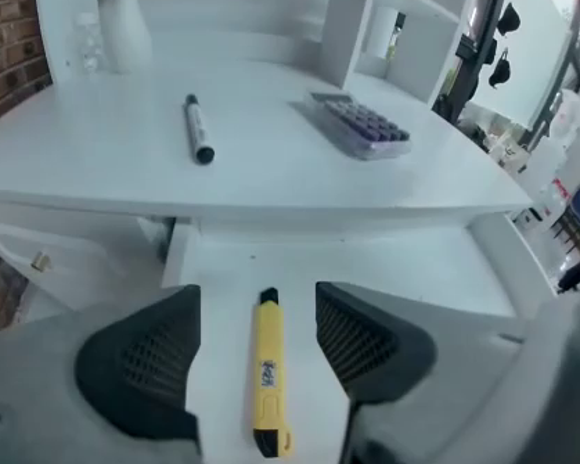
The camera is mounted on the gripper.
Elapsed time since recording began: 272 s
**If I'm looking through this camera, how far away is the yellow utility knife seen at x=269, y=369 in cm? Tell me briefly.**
18.7 cm.

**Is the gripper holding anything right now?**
No, its two fingers are open and not gripping anything.

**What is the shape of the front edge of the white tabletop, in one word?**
Curved

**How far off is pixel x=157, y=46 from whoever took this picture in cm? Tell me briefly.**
I'd say 36.5 cm.

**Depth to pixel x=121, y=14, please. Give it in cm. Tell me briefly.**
Depth: 18.4 cm.

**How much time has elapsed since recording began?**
272 seconds

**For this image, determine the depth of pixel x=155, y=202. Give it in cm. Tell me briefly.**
About 13.2 cm from the camera.

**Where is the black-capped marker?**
The marker is lying on top of the white table.

